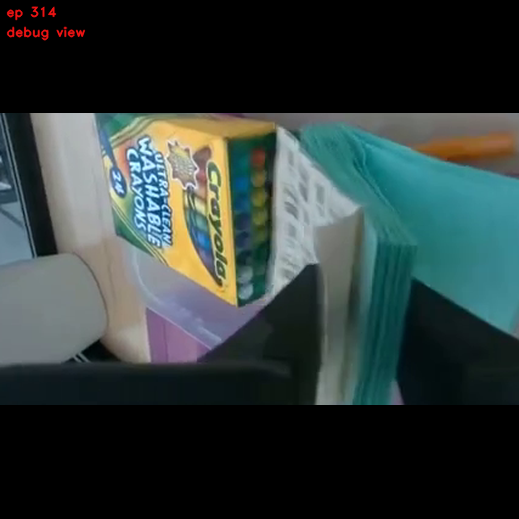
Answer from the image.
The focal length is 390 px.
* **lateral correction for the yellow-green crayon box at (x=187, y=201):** left
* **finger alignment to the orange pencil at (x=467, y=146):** right: 4 cm, up: 3 cm
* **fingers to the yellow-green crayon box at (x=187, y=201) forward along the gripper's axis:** 6 cm
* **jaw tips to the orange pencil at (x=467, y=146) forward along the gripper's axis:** 4 cm
